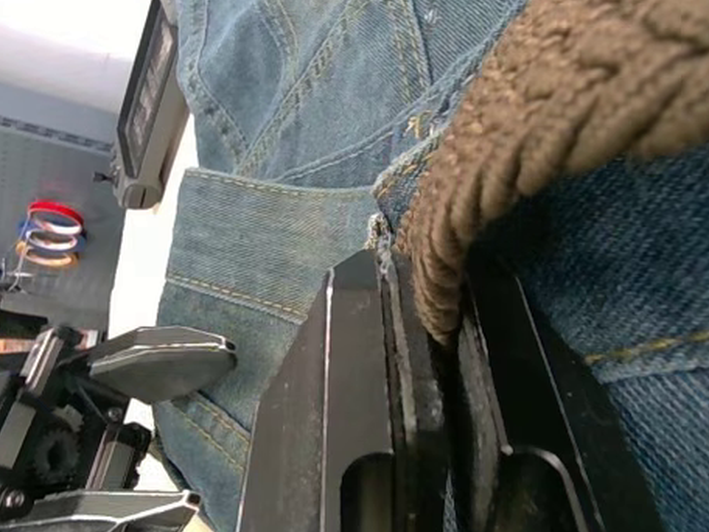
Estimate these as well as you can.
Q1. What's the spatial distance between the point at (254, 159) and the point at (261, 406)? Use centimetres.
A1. 22.2 cm

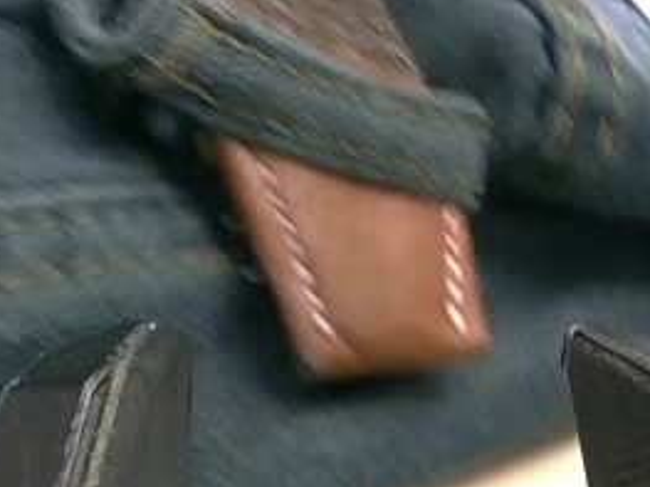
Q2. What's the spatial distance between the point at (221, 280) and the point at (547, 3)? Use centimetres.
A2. 8.9 cm

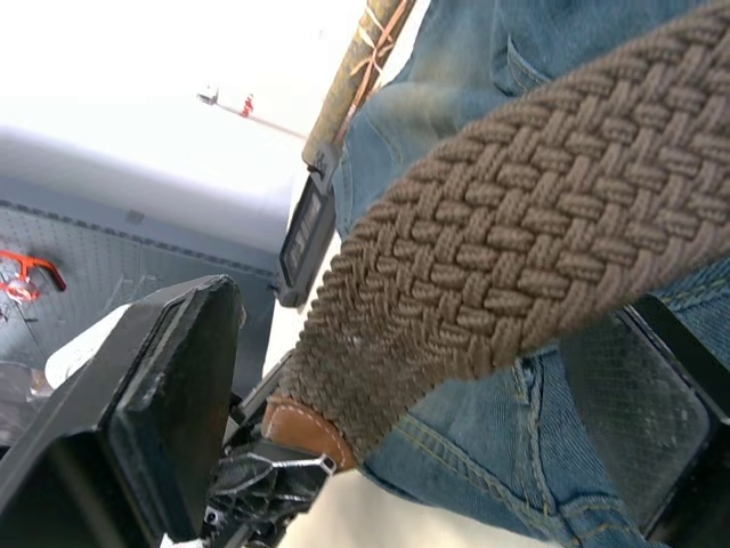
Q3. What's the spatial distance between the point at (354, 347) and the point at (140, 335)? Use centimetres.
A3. 4.1 cm

